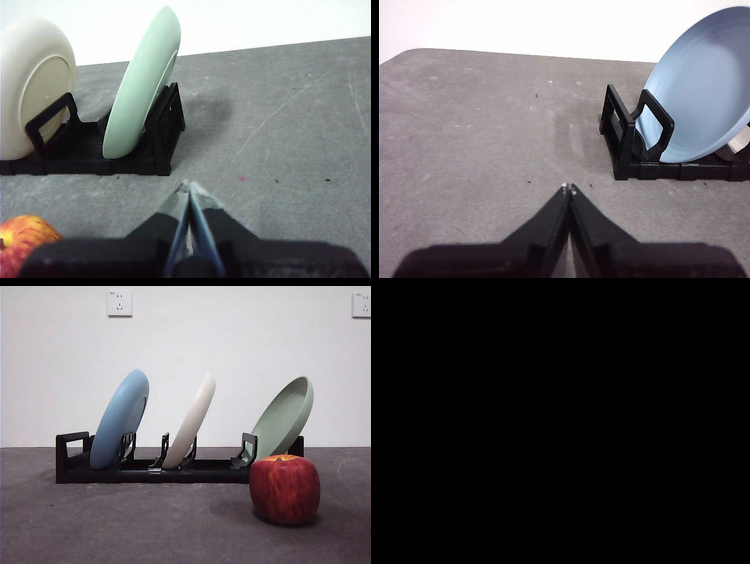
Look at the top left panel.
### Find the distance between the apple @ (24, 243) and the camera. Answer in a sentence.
The camera is 19.1 centimeters from the apple @ (24, 243).

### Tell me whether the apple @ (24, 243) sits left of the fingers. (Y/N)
Y

